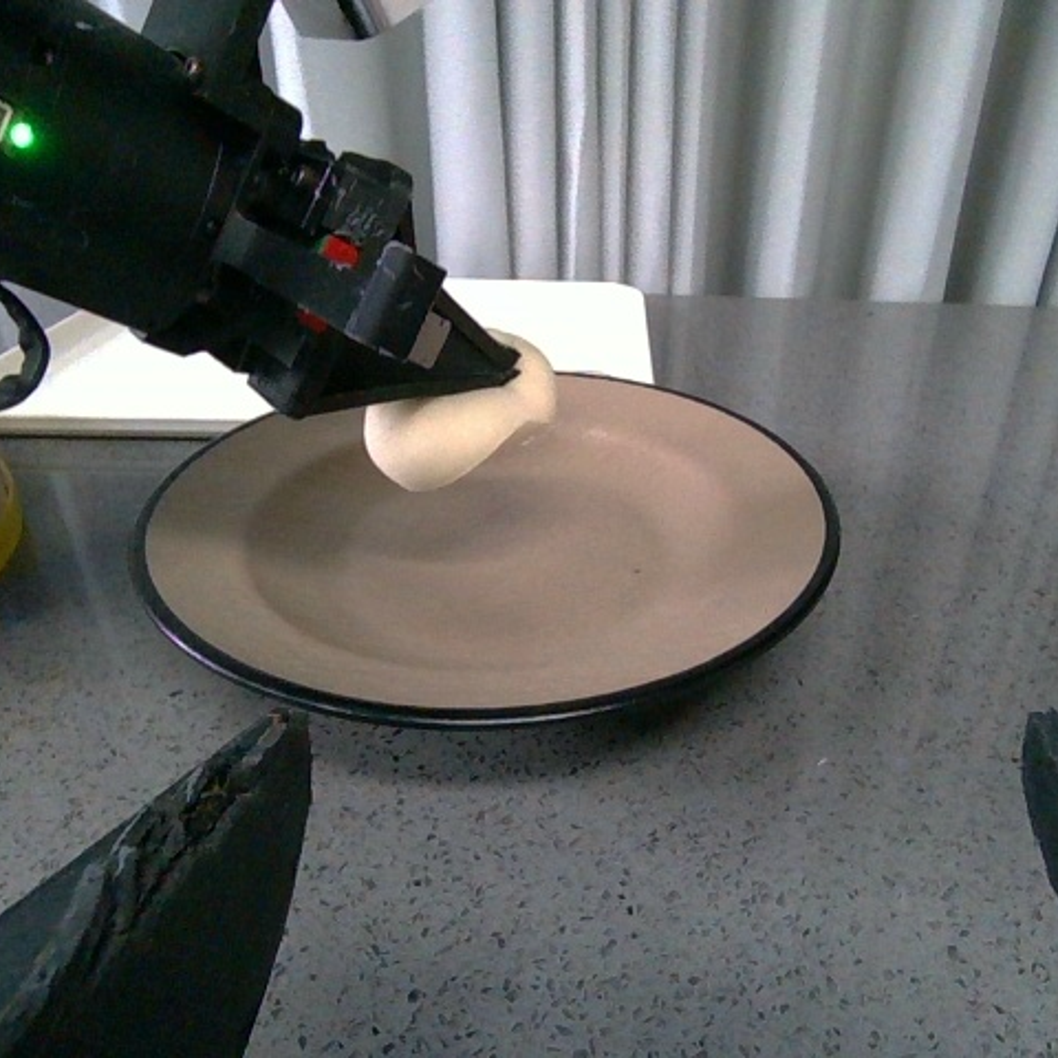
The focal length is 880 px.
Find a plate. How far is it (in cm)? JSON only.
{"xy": [646, 541], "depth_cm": 31.6}
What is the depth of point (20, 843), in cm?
22.5
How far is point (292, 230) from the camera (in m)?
0.21
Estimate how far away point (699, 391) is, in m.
0.51
